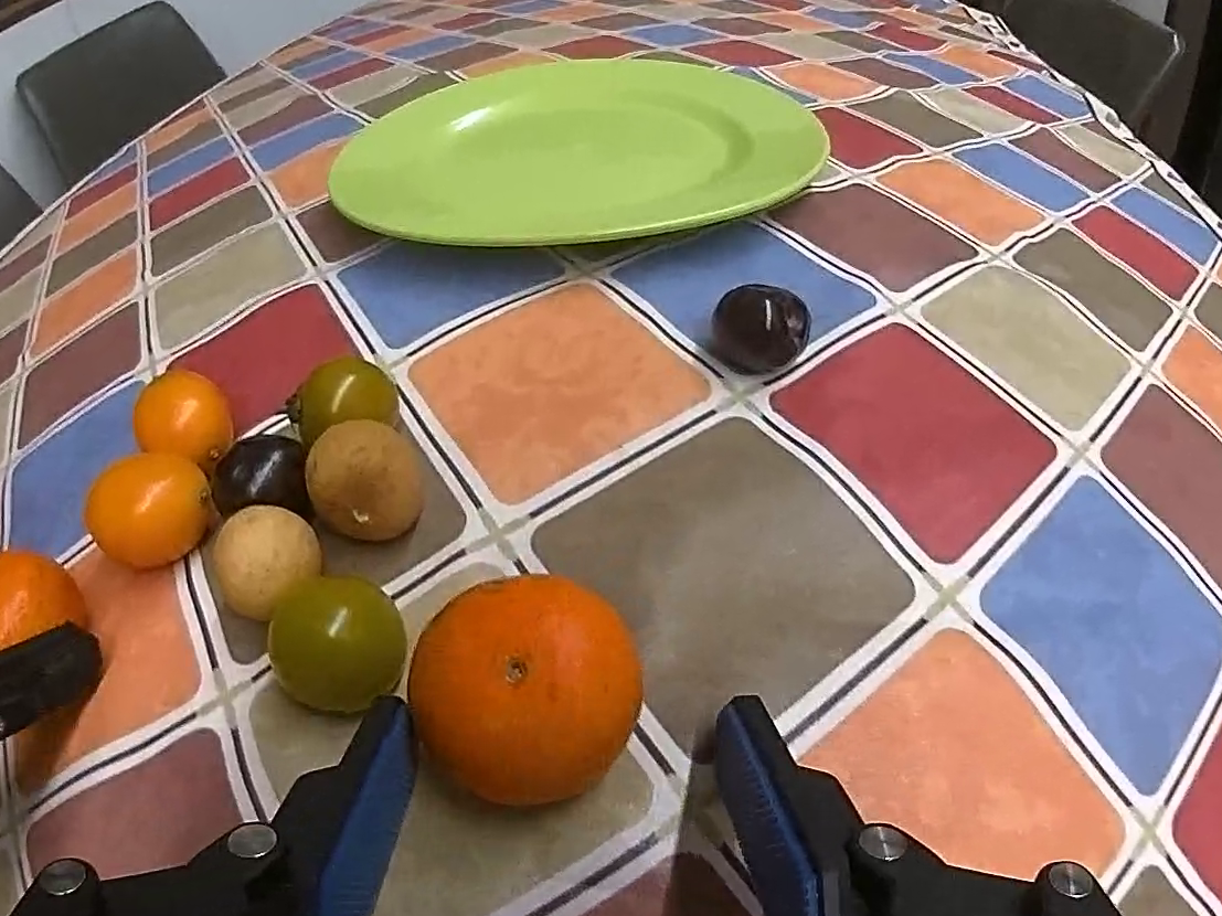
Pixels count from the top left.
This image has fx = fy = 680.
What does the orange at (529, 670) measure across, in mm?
approximately 39mm
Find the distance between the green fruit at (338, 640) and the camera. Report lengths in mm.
approximately 124mm
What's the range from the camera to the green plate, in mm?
approximately 278mm
